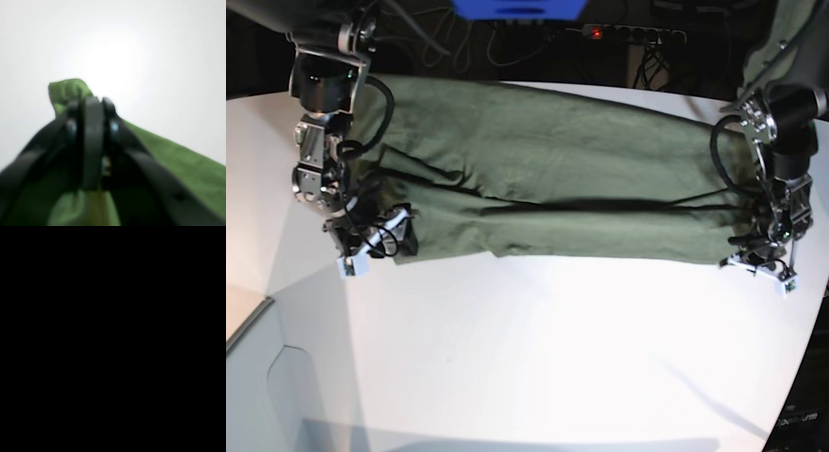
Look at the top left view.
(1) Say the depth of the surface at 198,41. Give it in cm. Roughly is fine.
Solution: 15 centimetres
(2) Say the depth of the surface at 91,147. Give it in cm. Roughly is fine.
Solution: 10 centimetres
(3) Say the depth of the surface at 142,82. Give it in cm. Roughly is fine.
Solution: 14 centimetres
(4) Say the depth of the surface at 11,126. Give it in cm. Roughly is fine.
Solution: 13 centimetres
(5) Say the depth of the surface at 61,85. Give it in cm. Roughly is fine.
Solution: 14 centimetres
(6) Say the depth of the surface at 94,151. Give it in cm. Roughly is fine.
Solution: 10 centimetres
